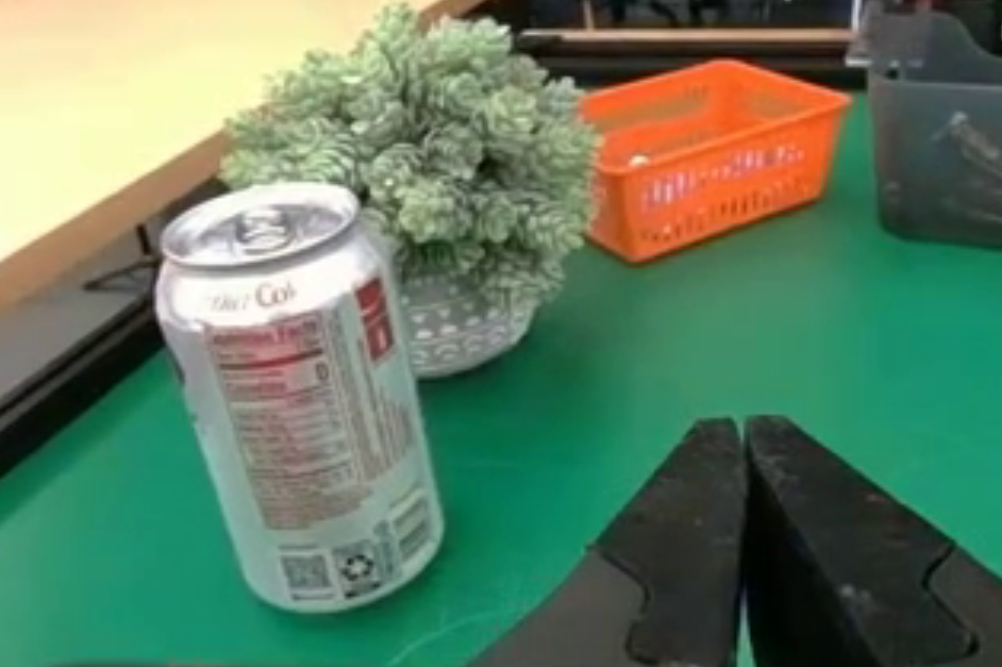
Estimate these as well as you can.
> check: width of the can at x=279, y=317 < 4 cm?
nope
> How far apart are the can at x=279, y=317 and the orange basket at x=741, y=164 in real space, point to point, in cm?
approximately 30.5 cm
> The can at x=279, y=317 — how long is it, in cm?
approximately 12.8 cm
